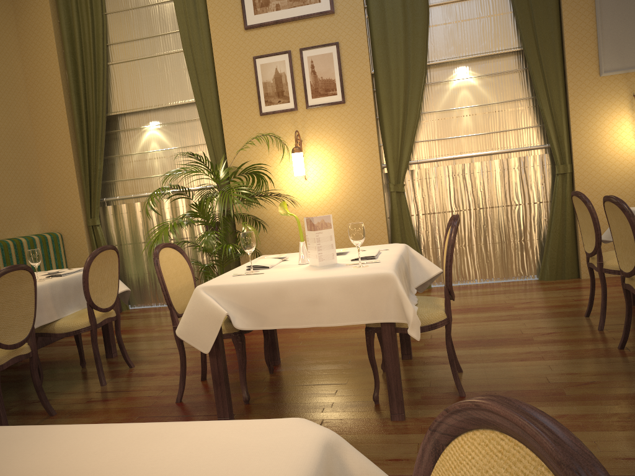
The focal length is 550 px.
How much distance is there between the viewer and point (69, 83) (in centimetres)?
624

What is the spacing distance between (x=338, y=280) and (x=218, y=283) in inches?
24.8

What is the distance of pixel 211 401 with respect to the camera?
3.26 meters

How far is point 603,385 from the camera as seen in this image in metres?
2.85

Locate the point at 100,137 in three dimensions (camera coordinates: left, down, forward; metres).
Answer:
(2.49, -1.15, 6.30)

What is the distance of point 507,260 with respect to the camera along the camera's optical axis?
568cm

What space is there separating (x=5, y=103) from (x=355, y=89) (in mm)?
3854

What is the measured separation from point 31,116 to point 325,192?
3612 millimetres

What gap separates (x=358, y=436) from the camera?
8.53 feet

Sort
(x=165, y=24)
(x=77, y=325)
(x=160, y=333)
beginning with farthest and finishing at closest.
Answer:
(x=165, y=24)
(x=160, y=333)
(x=77, y=325)

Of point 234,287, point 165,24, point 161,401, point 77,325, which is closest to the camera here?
point 234,287

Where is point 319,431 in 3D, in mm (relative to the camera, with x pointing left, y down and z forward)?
(-4, 346, 983)

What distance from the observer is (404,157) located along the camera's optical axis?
5637 mm

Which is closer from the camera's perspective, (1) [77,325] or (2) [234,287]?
(2) [234,287]

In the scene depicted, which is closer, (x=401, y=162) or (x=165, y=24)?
(x=401, y=162)

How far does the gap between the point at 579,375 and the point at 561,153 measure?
9.67 feet

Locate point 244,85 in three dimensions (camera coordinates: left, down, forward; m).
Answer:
(0.78, -1.63, 5.86)

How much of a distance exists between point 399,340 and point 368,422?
137cm

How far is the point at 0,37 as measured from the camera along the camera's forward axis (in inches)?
240

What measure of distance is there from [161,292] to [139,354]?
2112 millimetres

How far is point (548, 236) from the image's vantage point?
5.47m

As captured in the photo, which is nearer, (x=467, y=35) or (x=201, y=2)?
(x=467, y=35)

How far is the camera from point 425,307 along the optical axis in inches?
116
